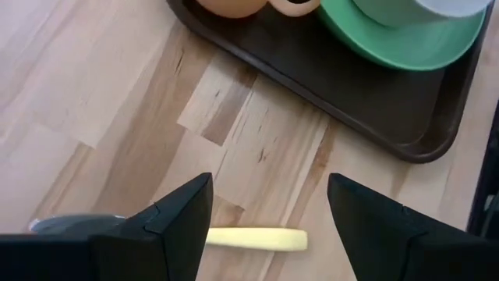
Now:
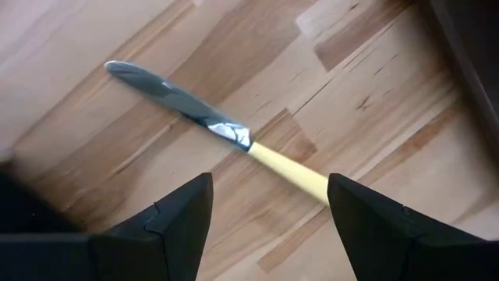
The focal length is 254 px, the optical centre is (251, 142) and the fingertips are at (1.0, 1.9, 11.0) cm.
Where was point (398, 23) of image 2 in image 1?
[256, 88]
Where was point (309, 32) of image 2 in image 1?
[192, 125]
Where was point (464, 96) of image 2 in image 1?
[332, 116]
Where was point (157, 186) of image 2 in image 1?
out of view
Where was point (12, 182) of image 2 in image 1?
out of view
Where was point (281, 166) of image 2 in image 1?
[221, 236]
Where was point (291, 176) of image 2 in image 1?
[234, 240]
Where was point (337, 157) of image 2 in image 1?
[264, 205]
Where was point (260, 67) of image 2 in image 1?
[165, 168]
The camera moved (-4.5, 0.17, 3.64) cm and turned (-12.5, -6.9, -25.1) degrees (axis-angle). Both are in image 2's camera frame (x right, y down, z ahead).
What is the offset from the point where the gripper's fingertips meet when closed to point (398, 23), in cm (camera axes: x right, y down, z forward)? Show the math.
Match in image 1: (256, 88)
Lens distortion: small
With the camera's turn undone = (256, 88) rotated by (12.5, 6.9, 25.1) degrees = (325, 42)
Shift in x = 325 − 398 = -73 px
Pixels from centre = 325 − 251 = 74 px
Depth = (focal length × move right − pixels from centre × move ahead) / shift = (254 × (-4.5) − 74 × 3.64) / (-73) = (-1143 − 269.36) / (-73) = -1412.36 / (-73) = 19.3 cm
Right of the camera ≈ 11.3 cm
Down from the camera ≈ -9.2 cm
Offset = (right, down, depth) − fingertips = (11.3, -9.2, 19.3) − (1.0, 1.9, 11.0) = (10.3, -11.1, 8.3) cm
Would the fingertips close on that exact spot? no
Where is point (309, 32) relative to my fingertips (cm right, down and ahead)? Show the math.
Match in image 1: (192, 125)
Lens distortion: small
With the camera's turn undone = (192, 125) rotated by (12.5, 6.9, 25.1) degrees = (246, 52)
Shift in x = 246 − 309 = -63 px
Pixels from centre = 246 − 251 = -5 px
Depth = (focal length × move right − pixels from centre × move ahead) / shift = (254 × (-4.5) − (-5) × 3.64) / (-63) = (-1143 − (-18.2)) / (-63) = -1124.8 / (-63) = 17.9 cm
Right of the camera = (x − centre x) × depth / focal length = (309 − 251) × 17.9 / 254 = 4.1 cm
Down from the camera = (y − centre y) × depth / focal length = (32 − 142) × 17.9 / 254 = -7.8 cm
Offset = (right, down, depth) − fingertips = (4.1, -7.8, 17.9) − (1.0, 1.9, 11.0) = (3.1, -9.7, 6.9) cm
Would the fingertips close on that exact spot? no
